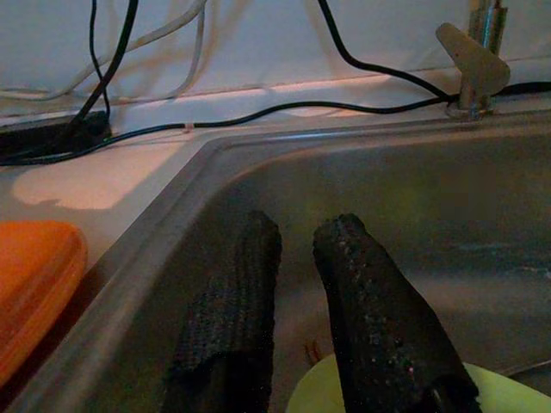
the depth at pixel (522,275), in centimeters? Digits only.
34.9
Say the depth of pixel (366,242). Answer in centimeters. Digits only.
8.1
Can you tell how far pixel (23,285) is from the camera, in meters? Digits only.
0.126
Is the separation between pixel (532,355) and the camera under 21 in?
yes
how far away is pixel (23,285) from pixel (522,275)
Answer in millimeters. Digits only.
415
